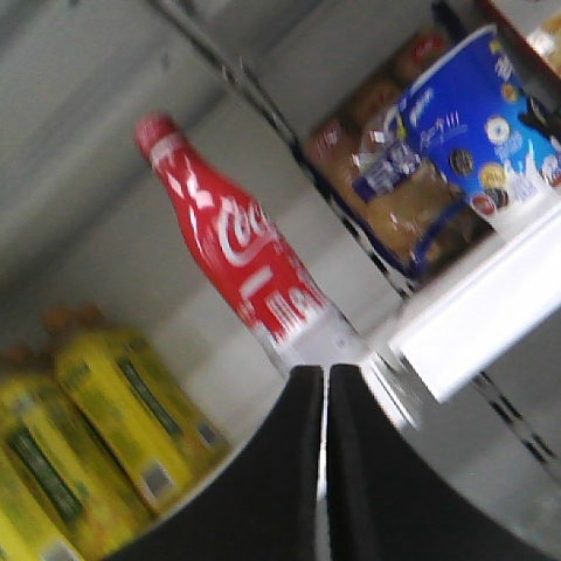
Q1. if the hand moves 20 in straight ahead, does it still fall short of the blue cup near <479, 117>
Return a boolean.
A1. False

Q2. The blue cup near <479, 117>: lateral and vertical shift needed to align the TCP?
A2. 3.8 in to the right and 1.1 in up.

Q3. Compute the distance along the gripper's forward axis from the finger tips to the coke near <240, 269>.
A3. 8.7 in.

Q4. For the coke near <240, 269>, what's the left/right correction for the gripper?
A4. 2.0 in to the left.

